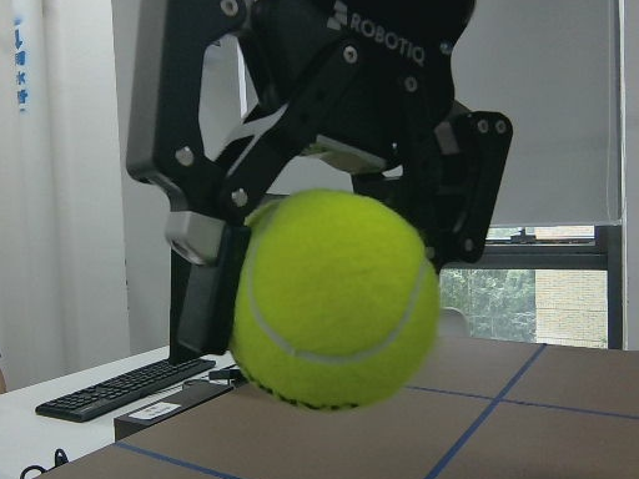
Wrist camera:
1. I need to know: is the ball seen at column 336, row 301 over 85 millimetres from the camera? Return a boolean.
true
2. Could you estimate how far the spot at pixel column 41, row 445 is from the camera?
999 millimetres
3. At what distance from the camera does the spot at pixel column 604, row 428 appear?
763 millimetres
